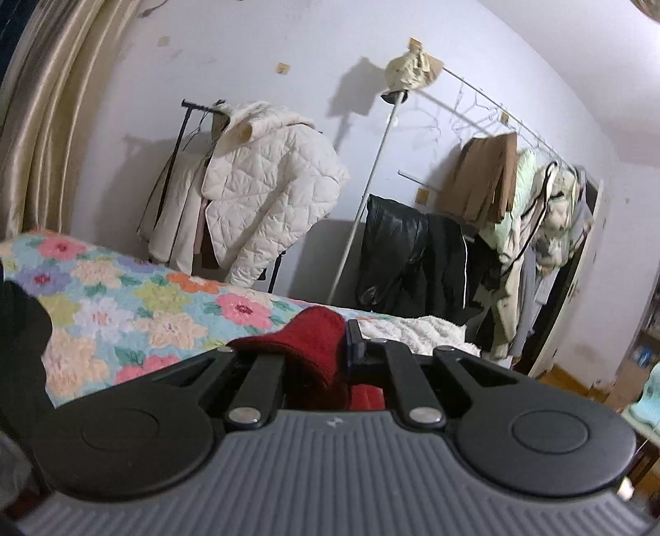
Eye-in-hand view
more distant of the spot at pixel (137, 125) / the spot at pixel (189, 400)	The spot at pixel (137, 125).
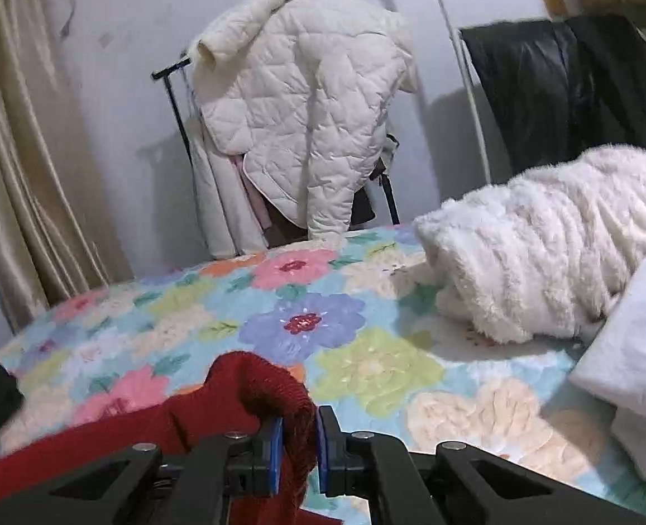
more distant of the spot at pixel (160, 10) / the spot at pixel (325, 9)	The spot at pixel (160, 10).
